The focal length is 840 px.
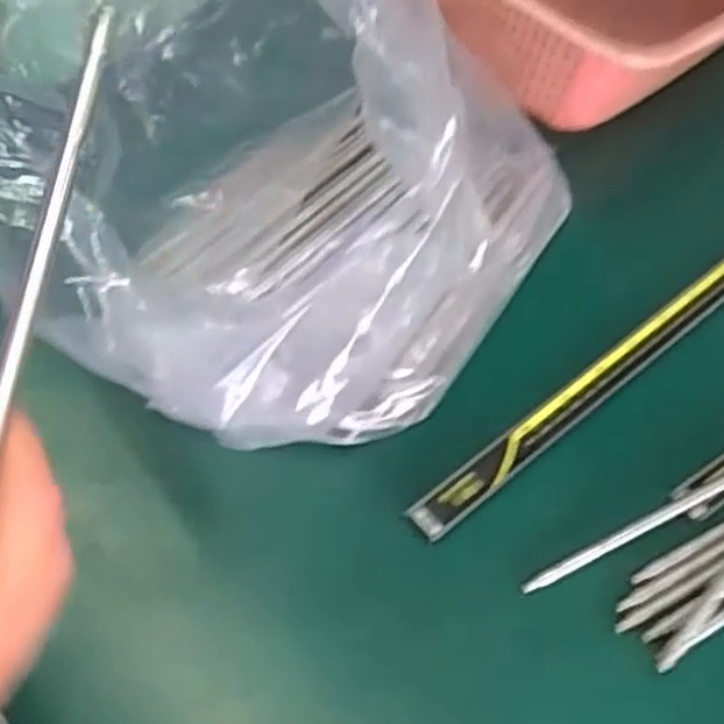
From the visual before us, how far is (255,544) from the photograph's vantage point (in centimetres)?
33.6

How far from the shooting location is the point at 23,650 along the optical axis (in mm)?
170

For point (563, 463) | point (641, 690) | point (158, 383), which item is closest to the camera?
point (158, 383)

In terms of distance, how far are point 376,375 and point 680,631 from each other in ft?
0.51

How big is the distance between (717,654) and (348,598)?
14.3 centimetres

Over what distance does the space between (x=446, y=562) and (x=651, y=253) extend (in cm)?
26.1

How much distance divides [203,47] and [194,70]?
10 mm

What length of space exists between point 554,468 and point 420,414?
62 millimetres

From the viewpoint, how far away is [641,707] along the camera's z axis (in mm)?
329

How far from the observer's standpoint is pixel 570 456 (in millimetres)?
375

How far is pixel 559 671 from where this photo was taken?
1.092 feet

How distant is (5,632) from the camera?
0.533ft

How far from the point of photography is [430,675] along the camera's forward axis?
0.34 meters

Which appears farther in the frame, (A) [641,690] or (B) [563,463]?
(B) [563,463]

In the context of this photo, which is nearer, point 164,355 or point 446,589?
point 164,355

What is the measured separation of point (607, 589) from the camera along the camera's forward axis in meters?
0.35

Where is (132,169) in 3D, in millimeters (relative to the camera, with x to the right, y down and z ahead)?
(-99, -82, 349)

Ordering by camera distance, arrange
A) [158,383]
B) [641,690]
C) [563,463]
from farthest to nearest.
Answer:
[563,463] > [641,690] > [158,383]

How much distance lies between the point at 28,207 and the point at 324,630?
0.652ft

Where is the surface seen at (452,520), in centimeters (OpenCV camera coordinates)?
(3.5, 6.5, 34.6)

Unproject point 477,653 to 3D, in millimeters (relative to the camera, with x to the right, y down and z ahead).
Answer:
(44, 114, 335)

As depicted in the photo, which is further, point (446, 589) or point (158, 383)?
point (446, 589)

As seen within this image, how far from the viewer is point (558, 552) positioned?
35.0 cm
